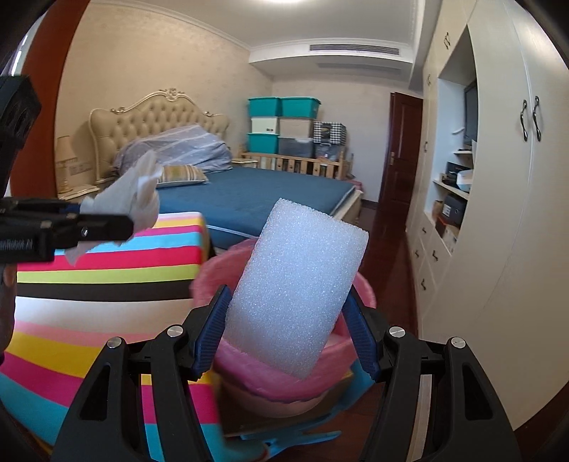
The trash bin near x=210, y=275 or the spot at x=278, y=360, which one's closer?
the spot at x=278, y=360

Could you work out the distance between the trash bin near x=210, y=275 and the white foam block near x=297, y=288?
8.6 inches

How do the white foam block near x=297, y=288 and the blue mattress near x=256, y=199 compare, which is closer to the camera?
the white foam block

